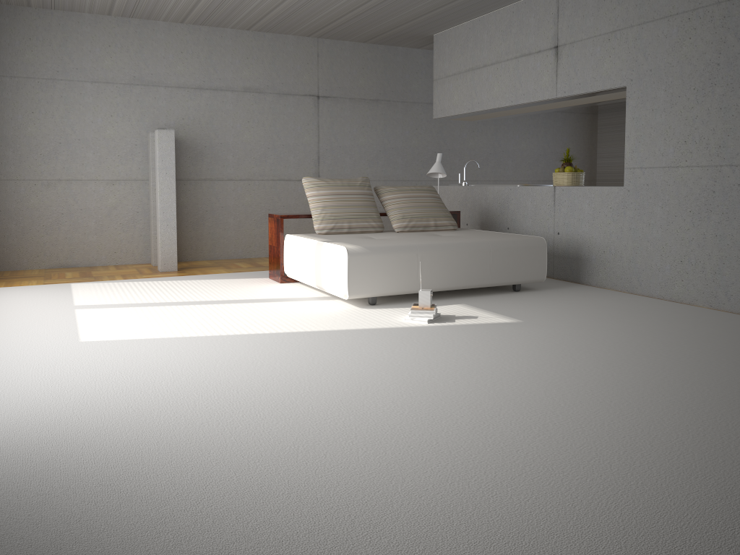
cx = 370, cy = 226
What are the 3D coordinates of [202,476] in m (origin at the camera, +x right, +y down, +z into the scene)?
(-0.60, 0.89, 2.28)

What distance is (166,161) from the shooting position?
7.49m

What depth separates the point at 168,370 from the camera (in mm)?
3574

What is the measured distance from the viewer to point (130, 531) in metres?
1.92

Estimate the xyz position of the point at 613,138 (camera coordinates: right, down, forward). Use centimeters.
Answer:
(435, -157, 1139)

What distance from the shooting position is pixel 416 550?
1818 millimetres

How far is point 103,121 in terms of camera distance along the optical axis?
317 inches

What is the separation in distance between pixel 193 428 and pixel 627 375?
7.49ft

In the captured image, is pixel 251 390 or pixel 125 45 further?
pixel 125 45

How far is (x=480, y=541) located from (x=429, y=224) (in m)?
5.18

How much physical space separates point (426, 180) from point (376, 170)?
90 cm

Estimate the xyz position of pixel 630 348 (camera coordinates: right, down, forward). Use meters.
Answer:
(1.65, 0.77, 4.04)

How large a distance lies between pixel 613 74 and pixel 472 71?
2.37 m

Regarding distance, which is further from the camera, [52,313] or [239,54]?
[239,54]

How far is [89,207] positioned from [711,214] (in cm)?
692

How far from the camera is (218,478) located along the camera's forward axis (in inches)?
89.1

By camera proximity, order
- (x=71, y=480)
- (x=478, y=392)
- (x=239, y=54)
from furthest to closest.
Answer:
(x=239, y=54) > (x=478, y=392) > (x=71, y=480)

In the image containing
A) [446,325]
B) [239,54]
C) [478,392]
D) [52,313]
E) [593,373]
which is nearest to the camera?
[478,392]

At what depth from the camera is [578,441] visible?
2587mm

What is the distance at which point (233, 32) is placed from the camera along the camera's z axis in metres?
8.70

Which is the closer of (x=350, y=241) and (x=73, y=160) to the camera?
(x=350, y=241)

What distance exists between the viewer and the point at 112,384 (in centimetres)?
332

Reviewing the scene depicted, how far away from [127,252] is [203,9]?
10.5ft
